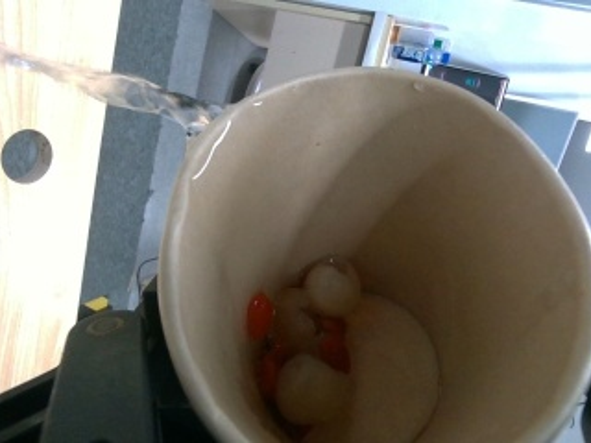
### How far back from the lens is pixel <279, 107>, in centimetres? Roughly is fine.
9 centimetres.

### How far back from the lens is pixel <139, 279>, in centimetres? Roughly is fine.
166 centimetres.

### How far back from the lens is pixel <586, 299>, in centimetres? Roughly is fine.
6 centimetres.

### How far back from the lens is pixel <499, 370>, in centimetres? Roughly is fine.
8 centimetres.

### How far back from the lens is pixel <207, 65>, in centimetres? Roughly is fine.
168 centimetres.

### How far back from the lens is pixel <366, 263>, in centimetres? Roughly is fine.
14 centimetres.

